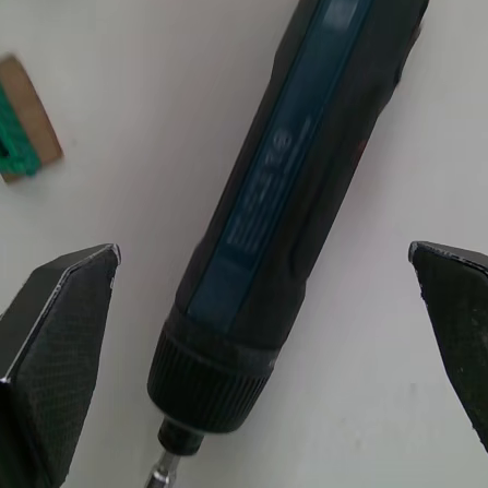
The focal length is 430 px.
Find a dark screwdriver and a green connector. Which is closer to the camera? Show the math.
Dark screwdriver: at (297, 193), depth ≈ 12.2 cm
Green connector: at (3, 128), depth ≈ 15.3 cm
Compare the depths: 12.2 < 15.3
Answer: dark screwdriver
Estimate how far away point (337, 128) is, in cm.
12.2
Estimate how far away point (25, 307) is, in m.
0.068
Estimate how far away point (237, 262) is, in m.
0.126
